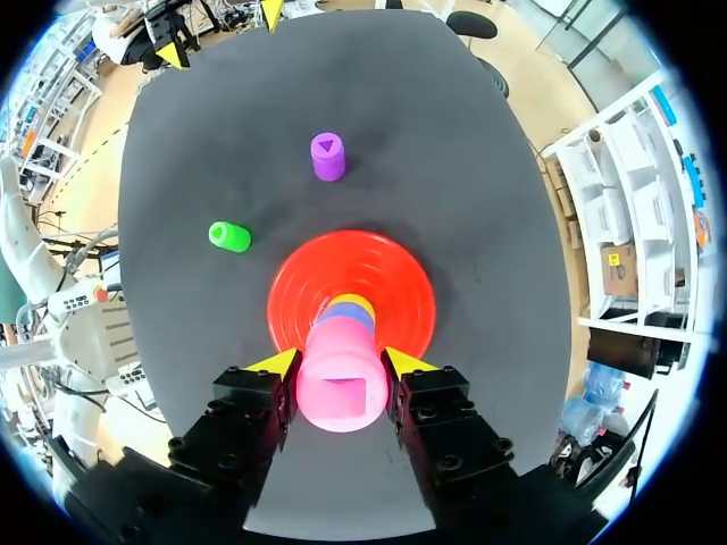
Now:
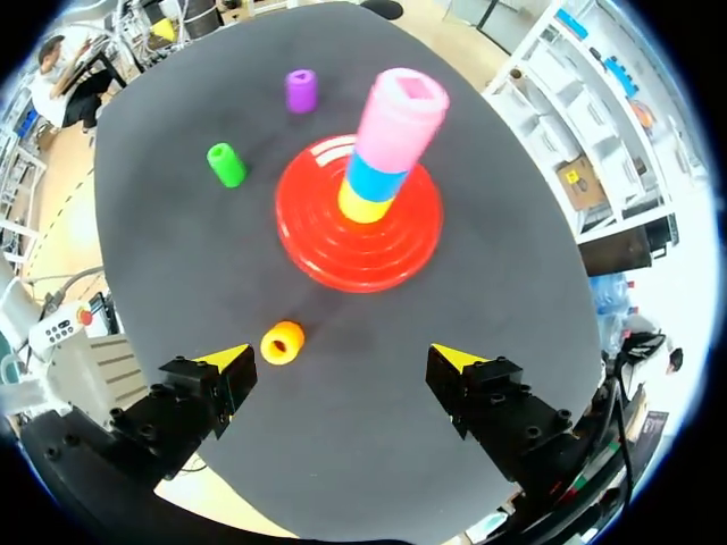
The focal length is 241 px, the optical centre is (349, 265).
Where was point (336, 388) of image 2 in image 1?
[286, 438]
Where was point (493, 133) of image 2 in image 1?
[536, 247]
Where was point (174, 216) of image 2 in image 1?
[184, 257]
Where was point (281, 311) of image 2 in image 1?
hidden
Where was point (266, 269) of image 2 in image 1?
[253, 341]
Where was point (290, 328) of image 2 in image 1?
hidden
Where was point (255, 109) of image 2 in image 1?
[278, 158]
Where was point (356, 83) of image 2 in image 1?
[400, 148]
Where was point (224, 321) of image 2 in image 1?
[213, 364]
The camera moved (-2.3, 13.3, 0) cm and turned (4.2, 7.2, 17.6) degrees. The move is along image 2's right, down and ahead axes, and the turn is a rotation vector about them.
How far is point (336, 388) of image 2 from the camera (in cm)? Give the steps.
In image 1: (286, 438)
Lens distortion: too large to triangulate
Depth ≈ 21.7 cm
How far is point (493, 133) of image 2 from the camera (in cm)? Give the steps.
In image 1: (536, 247)
Lens distortion: too large to triangulate
Depth ≈ 28.6 cm
